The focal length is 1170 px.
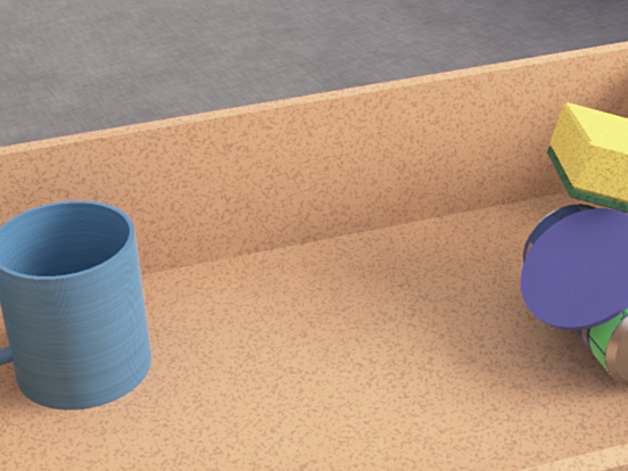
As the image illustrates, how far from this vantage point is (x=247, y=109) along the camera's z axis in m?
0.82

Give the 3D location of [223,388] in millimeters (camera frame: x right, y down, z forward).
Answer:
(-58, 97, 748)

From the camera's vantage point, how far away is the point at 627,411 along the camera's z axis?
0.72m

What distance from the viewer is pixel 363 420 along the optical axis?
71.8 cm

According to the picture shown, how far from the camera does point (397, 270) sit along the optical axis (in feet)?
2.80

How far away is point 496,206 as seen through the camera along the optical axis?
0.92 m

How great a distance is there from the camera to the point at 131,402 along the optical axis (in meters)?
0.74

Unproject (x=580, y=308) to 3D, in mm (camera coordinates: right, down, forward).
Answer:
(162, 45, 719)

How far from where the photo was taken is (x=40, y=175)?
0.79 metres

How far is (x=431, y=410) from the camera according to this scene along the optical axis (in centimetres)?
72.4
